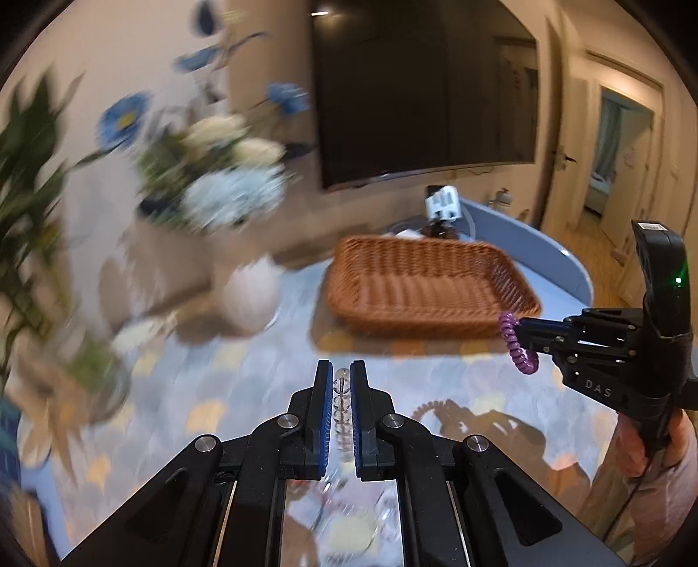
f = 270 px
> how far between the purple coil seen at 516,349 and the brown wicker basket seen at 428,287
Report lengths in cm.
24.8 cm
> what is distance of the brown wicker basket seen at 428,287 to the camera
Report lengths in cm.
41.4 cm
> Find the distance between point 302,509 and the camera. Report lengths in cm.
19.5 cm
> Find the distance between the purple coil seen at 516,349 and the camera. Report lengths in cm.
17.3 cm
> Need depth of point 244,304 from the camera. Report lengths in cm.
32.2 cm
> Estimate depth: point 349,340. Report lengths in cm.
35.4 cm
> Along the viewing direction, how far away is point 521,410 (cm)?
25.2 cm
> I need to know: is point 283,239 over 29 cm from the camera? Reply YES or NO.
YES
